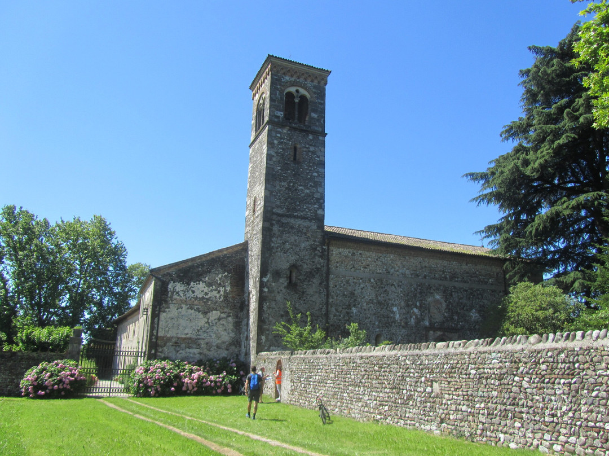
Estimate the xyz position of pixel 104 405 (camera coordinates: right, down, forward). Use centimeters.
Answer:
(-673, 597, 1590)

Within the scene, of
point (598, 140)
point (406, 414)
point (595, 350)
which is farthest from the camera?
point (598, 140)

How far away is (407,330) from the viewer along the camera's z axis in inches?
901

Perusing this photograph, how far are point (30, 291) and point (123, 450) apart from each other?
34.3m

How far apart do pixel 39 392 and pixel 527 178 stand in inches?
942

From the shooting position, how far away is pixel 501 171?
24.4 m

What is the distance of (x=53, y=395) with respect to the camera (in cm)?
1820

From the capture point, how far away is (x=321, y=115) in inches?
988

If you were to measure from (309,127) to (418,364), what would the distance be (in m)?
16.1

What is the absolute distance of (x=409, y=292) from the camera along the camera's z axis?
23.6 m

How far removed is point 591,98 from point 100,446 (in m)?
23.6

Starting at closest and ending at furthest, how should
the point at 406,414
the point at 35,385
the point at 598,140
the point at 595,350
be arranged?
the point at 595,350, the point at 406,414, the point at 35,385, the point at 598,140

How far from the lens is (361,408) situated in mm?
12430

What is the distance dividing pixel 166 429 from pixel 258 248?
1212 cm

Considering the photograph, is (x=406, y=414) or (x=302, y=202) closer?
(x=406, y=414)

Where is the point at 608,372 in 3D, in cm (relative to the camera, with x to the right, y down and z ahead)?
(458, 217, 712)

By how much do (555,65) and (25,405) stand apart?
26777 millimetres

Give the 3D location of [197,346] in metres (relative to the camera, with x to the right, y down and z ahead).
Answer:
(-4.89, 5.40, 21.59)

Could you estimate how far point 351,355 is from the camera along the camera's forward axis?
13438mm

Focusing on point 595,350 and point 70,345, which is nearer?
point 595,350

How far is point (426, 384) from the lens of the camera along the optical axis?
416 inches

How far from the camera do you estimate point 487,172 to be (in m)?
25.8

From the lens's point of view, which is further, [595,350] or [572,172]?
[572,172]
